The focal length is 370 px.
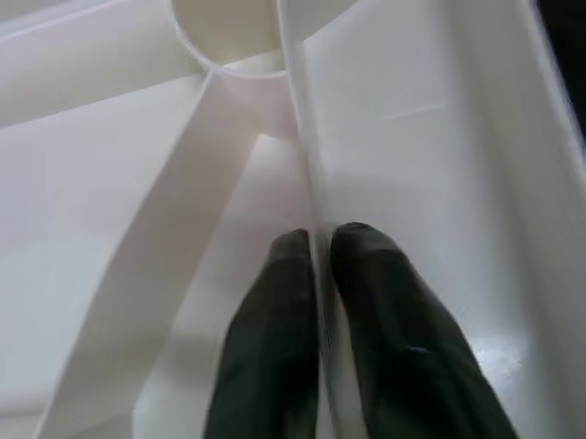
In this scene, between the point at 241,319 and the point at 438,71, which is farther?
the point at 438,71

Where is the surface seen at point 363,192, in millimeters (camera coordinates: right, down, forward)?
(21, -8, 115)

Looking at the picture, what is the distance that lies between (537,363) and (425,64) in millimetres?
95

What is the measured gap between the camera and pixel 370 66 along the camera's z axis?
0.128 m

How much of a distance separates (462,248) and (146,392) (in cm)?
10.7

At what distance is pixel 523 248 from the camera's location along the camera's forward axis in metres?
0.098

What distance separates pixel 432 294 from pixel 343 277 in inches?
0.71

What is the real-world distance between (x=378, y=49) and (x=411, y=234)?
68 mm

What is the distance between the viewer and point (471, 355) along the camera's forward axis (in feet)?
0.203

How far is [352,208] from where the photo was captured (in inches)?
4.49

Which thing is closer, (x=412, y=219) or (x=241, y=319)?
(x=241, y=319)

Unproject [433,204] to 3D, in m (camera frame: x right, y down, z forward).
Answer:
(0.041, -0.004, 0.111)

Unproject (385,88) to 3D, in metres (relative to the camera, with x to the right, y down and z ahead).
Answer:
(0.030, -0.044, 0.125)

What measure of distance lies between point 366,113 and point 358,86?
1.1cm

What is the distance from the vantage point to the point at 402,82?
0.125 meters

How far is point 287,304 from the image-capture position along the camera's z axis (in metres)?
0.065

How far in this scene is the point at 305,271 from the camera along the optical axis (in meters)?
0.073

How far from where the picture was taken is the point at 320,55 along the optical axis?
0.434 feet

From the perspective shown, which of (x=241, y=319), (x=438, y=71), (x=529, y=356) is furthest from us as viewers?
(x=438, y=71)

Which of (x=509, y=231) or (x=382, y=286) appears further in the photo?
(x=509, y=231)

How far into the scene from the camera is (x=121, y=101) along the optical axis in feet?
0.529

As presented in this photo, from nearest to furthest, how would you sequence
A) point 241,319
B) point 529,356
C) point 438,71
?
point 241,319, point 529,356, point 438,71
